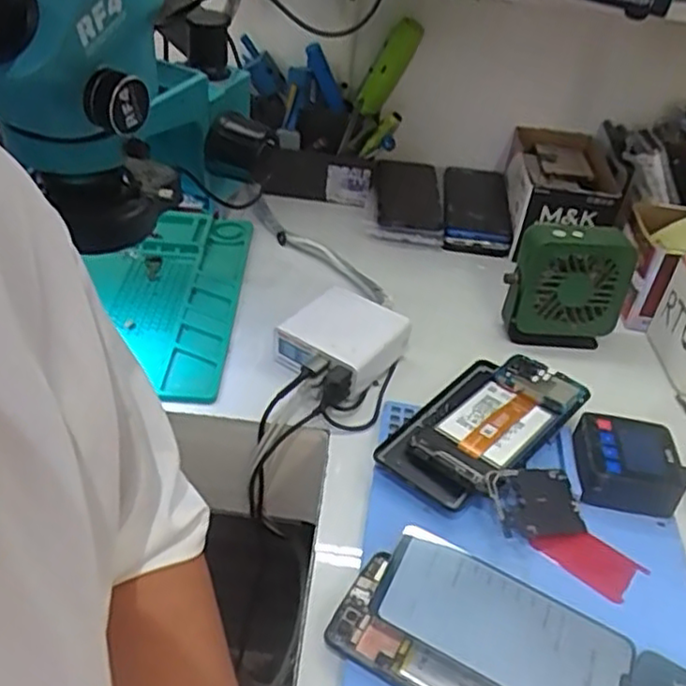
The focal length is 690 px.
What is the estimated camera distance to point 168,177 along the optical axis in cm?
52.3

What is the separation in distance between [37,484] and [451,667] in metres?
0.250

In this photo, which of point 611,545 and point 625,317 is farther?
point 625,317

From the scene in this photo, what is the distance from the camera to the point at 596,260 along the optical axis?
595 millimetres

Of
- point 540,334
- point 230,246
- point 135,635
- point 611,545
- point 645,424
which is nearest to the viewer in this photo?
point 135,635

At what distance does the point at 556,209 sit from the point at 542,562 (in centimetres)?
39.5

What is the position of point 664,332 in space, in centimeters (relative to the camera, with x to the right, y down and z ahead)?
(29.1, -1.0, 62.1)

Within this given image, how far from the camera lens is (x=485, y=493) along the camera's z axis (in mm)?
464

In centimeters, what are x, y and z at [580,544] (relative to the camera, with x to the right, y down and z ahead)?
(16.1, 13.7, 46.6)

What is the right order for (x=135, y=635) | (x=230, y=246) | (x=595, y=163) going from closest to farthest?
(x=135, y=635)
(x=230, y=246)
(x=595, y=163)

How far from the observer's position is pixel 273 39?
0.843 m

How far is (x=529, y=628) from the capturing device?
39.8 centimetres

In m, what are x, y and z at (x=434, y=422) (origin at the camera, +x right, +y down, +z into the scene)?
(0.069, 0.060, 0.516)

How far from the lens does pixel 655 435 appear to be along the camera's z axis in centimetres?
51.8

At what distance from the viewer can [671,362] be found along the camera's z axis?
627mm

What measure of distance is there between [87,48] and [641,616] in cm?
46.1

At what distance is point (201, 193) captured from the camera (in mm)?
576

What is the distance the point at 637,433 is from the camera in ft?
1.703

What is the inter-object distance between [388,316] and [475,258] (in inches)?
8.84

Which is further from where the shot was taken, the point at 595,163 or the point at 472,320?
the point at 595,163

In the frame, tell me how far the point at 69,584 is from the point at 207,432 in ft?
0.944

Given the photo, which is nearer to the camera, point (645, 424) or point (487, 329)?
point (645, 424)

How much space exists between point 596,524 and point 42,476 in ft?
1.242
